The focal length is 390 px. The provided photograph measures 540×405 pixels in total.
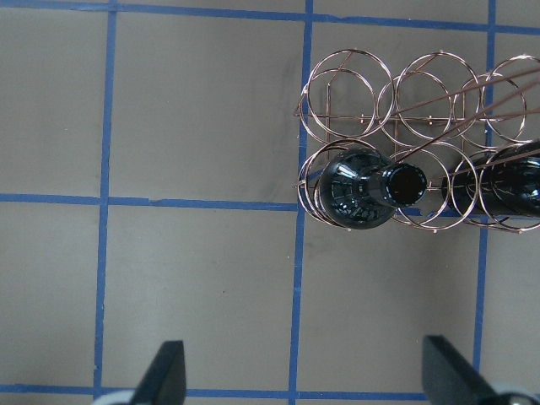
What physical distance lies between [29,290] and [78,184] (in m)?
0.145

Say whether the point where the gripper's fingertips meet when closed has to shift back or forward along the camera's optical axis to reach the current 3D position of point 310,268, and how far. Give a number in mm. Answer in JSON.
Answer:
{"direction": "forward", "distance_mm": 335}

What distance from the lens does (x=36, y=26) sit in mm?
475

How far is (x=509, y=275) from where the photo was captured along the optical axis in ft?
1.656

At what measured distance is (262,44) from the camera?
0.487m

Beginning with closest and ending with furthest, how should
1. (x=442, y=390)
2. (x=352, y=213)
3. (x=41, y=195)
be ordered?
(x=442, y=390), (x=352, y=213), (x=41, y=195)

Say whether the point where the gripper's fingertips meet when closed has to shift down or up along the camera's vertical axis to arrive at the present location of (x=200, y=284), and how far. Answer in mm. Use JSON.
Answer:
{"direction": "down", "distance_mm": 46}

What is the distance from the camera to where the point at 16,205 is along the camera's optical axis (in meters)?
0.478

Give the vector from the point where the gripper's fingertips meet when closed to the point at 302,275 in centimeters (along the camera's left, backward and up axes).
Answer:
(-2.4, -33.4, -3.6)

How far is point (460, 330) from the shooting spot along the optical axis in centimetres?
50.3

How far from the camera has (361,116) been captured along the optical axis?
49.3 cm

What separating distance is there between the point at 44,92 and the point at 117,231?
193mm

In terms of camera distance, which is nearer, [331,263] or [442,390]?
[442,390]

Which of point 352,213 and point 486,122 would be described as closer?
point 352,213

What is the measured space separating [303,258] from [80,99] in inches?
13.35

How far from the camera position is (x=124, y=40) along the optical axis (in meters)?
0.480

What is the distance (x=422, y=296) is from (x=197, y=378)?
305 mm

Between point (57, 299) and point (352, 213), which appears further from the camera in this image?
point (57, 299)

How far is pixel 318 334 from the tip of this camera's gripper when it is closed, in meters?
0.357

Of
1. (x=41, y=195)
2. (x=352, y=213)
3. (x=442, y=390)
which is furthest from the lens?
(x=41, y=195)

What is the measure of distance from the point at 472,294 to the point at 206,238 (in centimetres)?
34.9

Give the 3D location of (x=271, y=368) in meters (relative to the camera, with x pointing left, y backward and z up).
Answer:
(0.005, -0.494, -0.214)

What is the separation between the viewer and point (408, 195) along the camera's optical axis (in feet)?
0.776

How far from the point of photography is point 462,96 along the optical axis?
498mm

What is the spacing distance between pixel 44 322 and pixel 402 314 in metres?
0.451

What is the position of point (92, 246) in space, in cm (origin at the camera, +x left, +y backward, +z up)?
(22.6, -48.3, -5.8)

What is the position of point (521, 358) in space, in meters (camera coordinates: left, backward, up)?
(-0.323, -0.507, -0.207)
